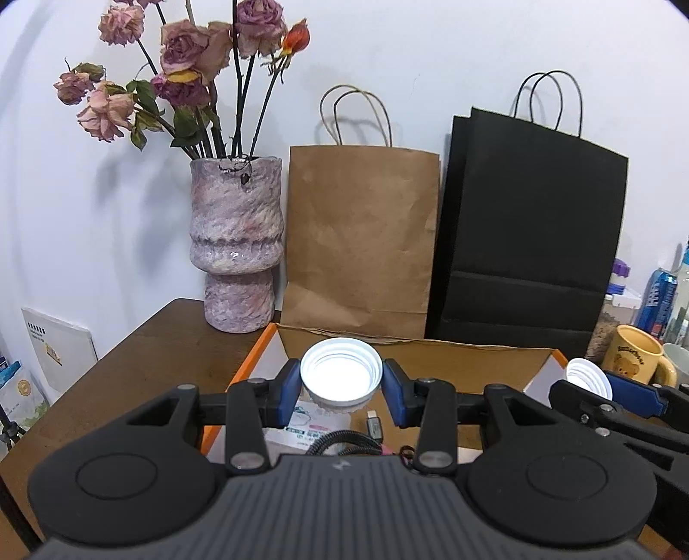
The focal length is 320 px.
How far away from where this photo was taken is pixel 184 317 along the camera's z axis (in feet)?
1.54

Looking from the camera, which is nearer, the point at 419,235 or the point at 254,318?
the point at 419,235

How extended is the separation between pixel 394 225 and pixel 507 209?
0.483 feet

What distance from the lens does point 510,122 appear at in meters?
0.31

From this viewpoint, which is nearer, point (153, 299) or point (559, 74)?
point (559, 74)

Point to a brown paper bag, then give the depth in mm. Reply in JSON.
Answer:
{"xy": [362, 241], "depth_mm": 420}

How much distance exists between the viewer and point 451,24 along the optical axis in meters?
0.35

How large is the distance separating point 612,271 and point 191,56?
60.2 cm

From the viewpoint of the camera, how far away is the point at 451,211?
1.256 ft

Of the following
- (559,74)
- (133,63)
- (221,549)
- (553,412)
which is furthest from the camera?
(133,63)

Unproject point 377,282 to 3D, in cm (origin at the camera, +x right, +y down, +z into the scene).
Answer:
(4.6, -0.7, 42.8)

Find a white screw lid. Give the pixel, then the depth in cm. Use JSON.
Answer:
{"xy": [341, 376], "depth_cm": 14.6}

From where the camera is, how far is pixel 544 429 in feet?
0.21

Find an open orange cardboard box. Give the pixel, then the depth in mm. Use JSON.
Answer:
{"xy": [254, 366], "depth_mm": 272}

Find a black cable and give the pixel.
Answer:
(345, 438)

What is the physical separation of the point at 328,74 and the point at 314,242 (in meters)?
0.26

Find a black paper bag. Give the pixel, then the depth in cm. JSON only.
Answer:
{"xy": [530, 228], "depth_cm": 34.5}

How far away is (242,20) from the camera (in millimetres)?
217

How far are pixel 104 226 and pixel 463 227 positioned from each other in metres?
0.67

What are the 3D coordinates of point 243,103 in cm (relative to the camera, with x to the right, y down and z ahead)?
(-11.0, -20.6, 30.4)

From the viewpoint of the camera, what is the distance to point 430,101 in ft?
1.32

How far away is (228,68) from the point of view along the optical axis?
406 mm
